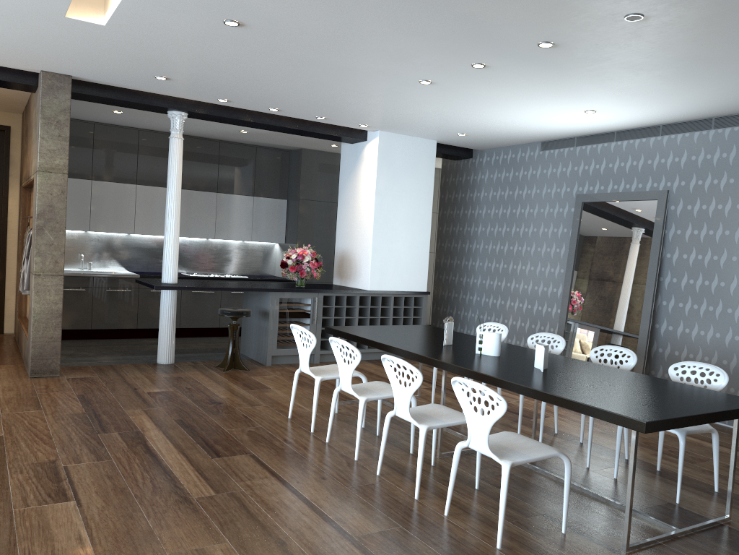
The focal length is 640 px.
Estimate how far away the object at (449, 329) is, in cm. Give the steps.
Edges: (448, 316), (448, 345)
Real span: about 24.0 cm
Span in pixels = 345 - 316 = 29 px
Distance = focal length * real span / span in pixels = 640 * 24.0 / 29 = 529.7 cm
